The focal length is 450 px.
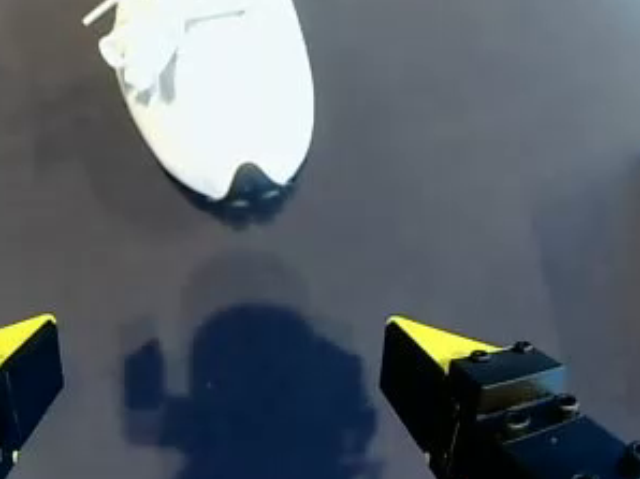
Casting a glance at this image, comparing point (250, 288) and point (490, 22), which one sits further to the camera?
point (490, 22)

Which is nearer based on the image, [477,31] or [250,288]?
[250,288]

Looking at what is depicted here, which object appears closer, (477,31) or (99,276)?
(99,276)

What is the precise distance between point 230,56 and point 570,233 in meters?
0.245

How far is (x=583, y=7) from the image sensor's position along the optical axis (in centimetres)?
31.2

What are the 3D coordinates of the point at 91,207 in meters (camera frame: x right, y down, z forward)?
(-0.128, -0.016, 0.232)

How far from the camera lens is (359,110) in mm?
265

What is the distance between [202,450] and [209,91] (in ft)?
0.619

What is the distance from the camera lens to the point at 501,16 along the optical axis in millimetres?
294

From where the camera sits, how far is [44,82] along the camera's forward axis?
0.235 m

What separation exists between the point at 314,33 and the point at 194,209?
13.6cm

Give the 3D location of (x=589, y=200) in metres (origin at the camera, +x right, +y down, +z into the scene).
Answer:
(0.196, -0.018, 0.284)

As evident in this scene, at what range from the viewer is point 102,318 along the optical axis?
8.92 inches

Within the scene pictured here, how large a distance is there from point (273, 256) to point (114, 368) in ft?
0.355

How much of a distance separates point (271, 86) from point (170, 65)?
47 millimetres

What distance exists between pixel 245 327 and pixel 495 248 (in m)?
0.155

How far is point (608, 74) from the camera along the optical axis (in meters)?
0.305

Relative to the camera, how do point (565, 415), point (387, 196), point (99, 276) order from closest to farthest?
point (565, 415) → point (99, 276) → point (387, 196)

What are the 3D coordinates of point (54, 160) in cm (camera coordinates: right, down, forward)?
(-15.6, -4.4, 23.2)

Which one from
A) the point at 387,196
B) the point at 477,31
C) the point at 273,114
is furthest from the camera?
the point at 477,31

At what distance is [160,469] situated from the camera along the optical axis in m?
0.222

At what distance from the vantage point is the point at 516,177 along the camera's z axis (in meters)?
0.276

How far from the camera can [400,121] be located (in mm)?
268
